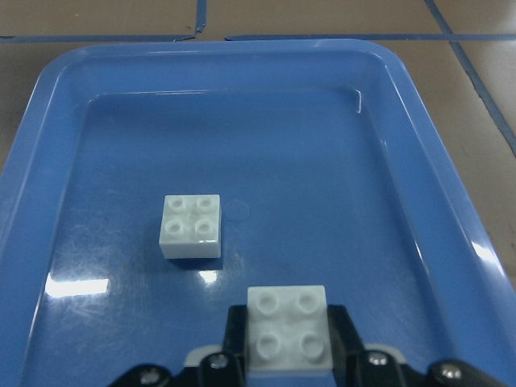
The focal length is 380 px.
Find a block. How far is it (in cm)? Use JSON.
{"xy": [190, 222], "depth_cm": 21.0}
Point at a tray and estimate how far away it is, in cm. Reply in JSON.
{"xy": [312, 137], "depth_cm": 27.6}
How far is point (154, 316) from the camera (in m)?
0.198
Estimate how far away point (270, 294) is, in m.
0.152
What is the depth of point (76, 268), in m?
0.213
